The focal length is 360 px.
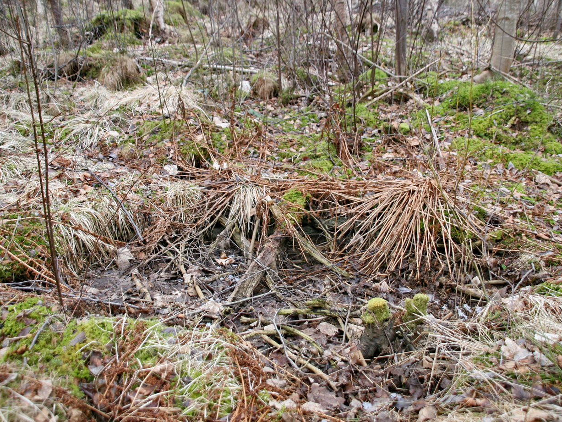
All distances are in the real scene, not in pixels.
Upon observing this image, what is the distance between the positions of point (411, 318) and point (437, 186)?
4.94ft

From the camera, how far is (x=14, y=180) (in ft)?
12.0

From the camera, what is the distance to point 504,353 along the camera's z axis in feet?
6.74

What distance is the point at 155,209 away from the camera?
3.71 metres

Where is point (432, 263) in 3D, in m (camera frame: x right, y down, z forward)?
(1.40, 0.48, 3.35)

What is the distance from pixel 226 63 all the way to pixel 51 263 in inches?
194

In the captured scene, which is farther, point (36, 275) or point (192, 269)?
point (192, 269)

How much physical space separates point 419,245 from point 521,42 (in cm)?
696

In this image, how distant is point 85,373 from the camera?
1789 mm

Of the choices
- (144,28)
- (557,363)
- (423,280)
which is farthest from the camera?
(144,28)

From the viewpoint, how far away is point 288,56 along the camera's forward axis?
6.27 meters

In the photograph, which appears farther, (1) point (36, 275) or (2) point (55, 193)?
(2) point (55, 193)

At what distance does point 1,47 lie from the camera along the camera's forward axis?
20.3 feet

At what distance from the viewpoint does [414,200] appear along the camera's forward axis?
11.3ft

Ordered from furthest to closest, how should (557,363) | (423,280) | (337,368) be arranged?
(423,280) → (337,368) → (557,363)

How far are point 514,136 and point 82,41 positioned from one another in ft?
22.3

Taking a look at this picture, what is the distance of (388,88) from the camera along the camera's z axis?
5.71m

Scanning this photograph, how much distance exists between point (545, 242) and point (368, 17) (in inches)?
301

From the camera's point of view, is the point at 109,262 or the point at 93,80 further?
the point at 93,80

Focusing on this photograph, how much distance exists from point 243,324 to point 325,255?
1.18 m

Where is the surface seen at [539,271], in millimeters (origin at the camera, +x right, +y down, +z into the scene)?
(2111, 491, 2952)

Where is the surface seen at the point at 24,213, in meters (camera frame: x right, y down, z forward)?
(-2.27, 0.03, 3.15)

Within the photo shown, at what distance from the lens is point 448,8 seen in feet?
38.9
